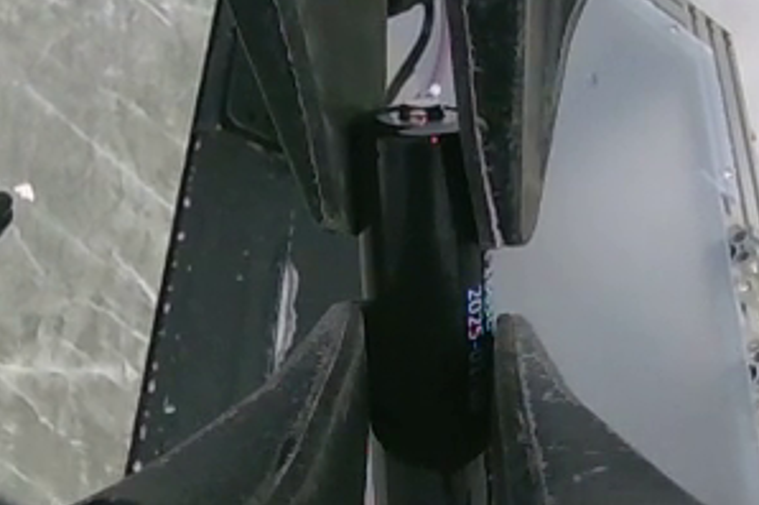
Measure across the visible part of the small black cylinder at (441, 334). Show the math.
Physical size ≈ 1.6 cm
Endpoints: (368, 336), (490, 333)
Size in pixels = √((490 − 368)² + (336 − 333)²) = 122 px
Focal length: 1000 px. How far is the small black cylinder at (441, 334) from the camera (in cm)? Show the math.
Depth = focal length × physical size / size in pixels = 1000 × 1.6 / 122 = 13.1 cm
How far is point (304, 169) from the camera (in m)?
0.13
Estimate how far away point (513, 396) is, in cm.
10.7
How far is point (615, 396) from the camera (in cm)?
69.0
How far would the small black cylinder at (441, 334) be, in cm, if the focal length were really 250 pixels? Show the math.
Depth = focal length × physical size / size in pixels = 250 × 1.6 / 122 = 3.3 cm
